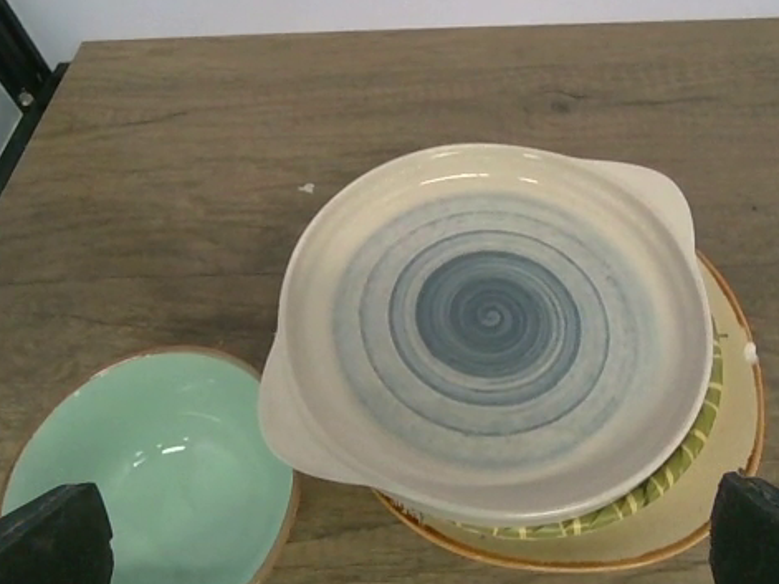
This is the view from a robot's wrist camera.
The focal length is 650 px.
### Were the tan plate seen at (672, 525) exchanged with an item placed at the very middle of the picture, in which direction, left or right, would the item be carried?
right

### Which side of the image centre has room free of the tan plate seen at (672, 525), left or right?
left

